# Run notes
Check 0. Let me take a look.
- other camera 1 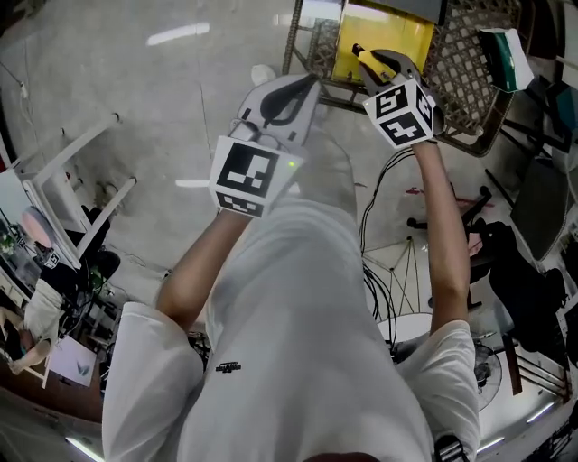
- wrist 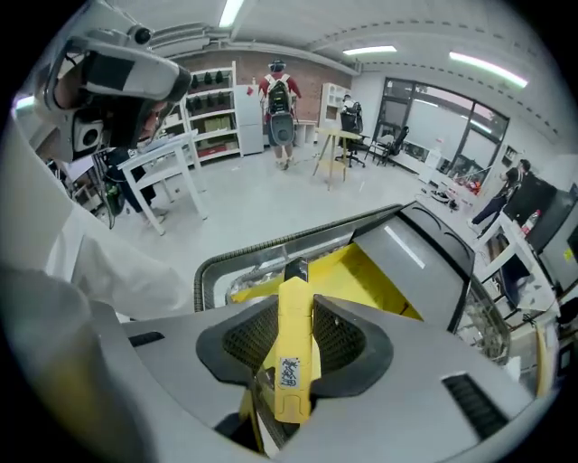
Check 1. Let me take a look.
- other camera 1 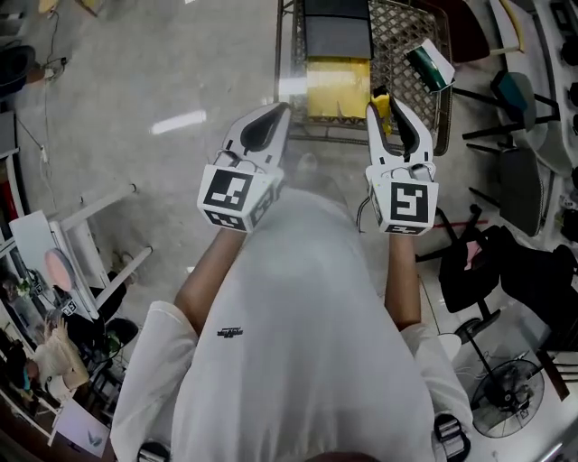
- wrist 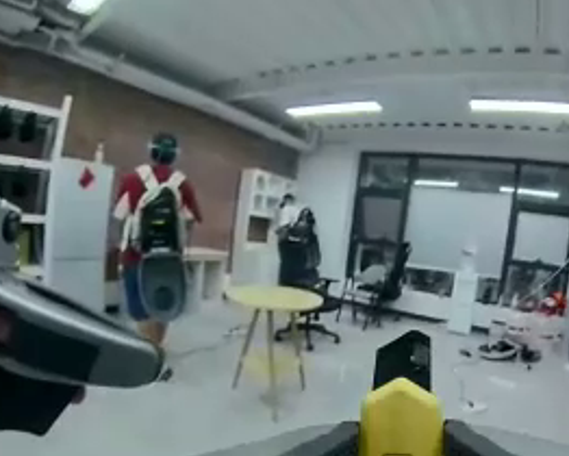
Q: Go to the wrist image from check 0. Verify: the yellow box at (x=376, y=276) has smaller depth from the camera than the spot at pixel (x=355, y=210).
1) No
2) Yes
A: 2)
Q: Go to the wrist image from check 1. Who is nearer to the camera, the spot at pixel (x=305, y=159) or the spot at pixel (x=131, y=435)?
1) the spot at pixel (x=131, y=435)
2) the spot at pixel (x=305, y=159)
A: 1)
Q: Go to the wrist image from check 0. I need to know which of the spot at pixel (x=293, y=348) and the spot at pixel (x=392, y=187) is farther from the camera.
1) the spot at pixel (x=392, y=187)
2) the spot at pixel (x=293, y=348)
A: 1)
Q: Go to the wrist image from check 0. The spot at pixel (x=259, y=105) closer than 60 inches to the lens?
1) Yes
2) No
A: 2)
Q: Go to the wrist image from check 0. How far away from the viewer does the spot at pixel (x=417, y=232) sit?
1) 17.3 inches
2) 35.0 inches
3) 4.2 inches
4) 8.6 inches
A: 4)
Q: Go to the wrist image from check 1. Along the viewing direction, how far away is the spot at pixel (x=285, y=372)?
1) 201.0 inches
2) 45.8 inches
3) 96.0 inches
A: 3)
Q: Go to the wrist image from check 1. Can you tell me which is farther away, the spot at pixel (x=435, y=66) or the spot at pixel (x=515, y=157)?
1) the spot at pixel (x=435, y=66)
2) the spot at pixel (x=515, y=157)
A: 2)
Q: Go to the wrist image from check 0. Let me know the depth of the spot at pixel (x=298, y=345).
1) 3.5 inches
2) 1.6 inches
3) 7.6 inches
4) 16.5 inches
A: 1)
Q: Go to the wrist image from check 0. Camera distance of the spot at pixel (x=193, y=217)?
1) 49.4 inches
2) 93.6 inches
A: 1)
